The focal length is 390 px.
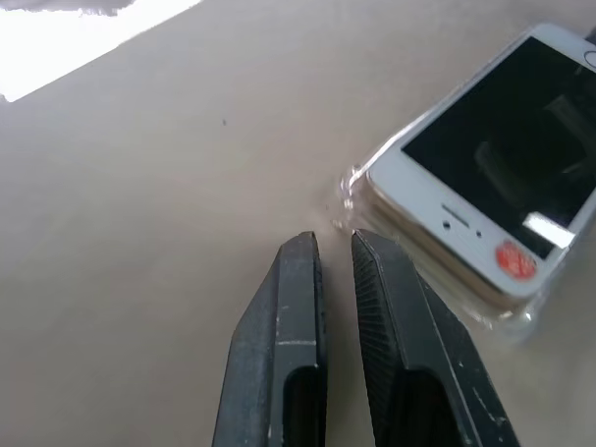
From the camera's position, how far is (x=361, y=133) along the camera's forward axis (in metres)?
0.13

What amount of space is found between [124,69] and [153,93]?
1.9cm

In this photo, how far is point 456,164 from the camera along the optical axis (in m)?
0.12

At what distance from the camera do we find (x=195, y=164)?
11.2 cm

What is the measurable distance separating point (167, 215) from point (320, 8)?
0.393ft

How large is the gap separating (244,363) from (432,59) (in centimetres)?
14.6

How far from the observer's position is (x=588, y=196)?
119mm

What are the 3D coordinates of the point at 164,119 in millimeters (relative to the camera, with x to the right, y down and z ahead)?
(-41, -32, 118)

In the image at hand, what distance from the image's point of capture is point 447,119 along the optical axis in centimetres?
12.9

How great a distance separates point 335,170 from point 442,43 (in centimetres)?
9.2

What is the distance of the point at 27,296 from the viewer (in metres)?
0.09

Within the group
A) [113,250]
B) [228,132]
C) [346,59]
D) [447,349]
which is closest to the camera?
[447,349]

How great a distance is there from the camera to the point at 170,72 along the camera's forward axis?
0.437 feet

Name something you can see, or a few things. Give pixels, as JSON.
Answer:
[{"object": "clear plastic phone case", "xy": [446, 289]}]

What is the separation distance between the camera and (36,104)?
115 mm

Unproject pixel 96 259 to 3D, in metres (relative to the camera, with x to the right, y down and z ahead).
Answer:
(-0.049, 0.009, 0.095)

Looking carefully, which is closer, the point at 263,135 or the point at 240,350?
the point at 240,350

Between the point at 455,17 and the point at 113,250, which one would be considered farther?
the point at 455,17
